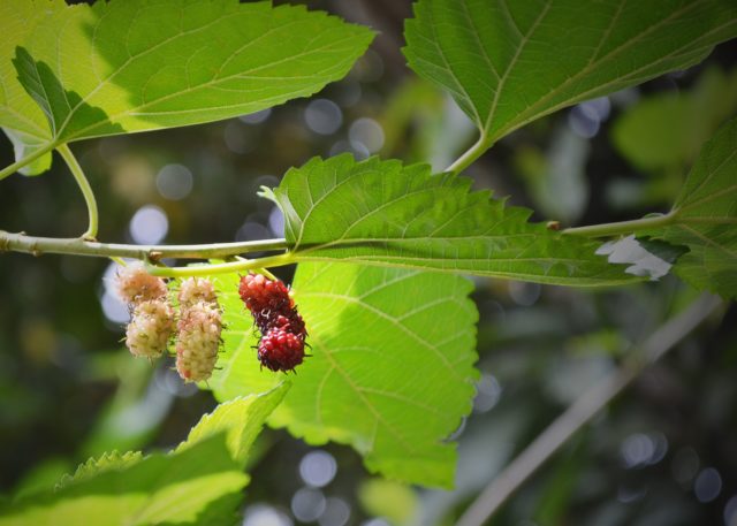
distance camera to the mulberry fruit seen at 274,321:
27.0 cm.
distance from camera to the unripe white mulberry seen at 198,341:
26.5 cm.
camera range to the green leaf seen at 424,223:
25.3 cm.
